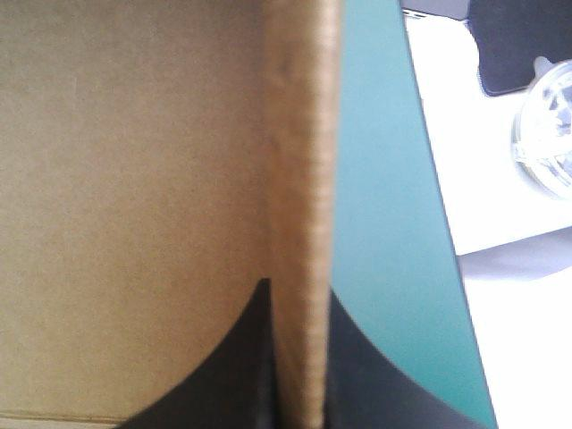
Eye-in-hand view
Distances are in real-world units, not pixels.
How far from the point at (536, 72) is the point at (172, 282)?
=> 41.2 cm
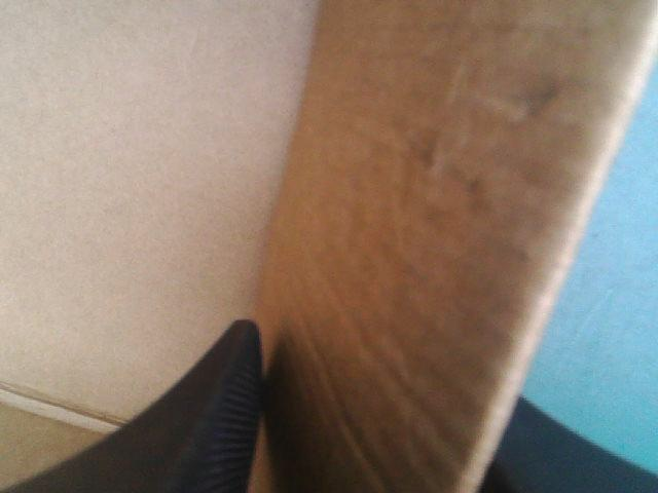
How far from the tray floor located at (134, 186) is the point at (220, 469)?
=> 9.7 cm
